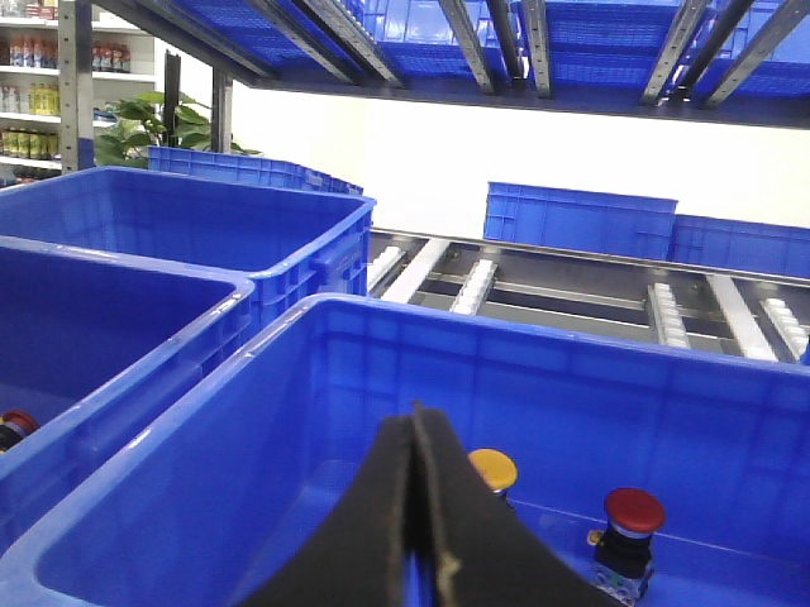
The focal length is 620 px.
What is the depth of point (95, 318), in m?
0.55
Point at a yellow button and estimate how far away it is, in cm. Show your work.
Pixel: (494, 464)
Edges: (482, 449), (510, 485)
Apparent span = sqrt((510 - 482)^2 + (485 - 449)^2) = 46 px
True span ≈ 3.2 cm
Distance from the camera = focal length * true span / apparent span = 620 * 3.2 / 46 = 43.1 cm
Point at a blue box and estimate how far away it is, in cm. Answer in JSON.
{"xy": [215, 496], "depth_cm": 37.3}
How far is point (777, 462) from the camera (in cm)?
43.3
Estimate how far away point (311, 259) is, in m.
0.61
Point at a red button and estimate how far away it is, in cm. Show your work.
Pixel: (630, 508)
Edges: (606, 510), (663, 510)
Apparent span = 663 - 606 = 57 px
True span ≈ 3.6 cm
Distance from the camera = focal length * true span / apparent span = 620 * 3.6 / 57 = 39.2 cm
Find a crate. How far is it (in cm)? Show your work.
Pixel: (598, 221)
Edges: (487, 208), (671, 230)
Apparent span = sqrt((671 - 487)^2 + (230 - 208)^2) = 185 px
True span ≈ 36.2 cm
Distance from the camera = focal length * true span / apparent span = 620 * 36.2 / 185 = 121.3 cm
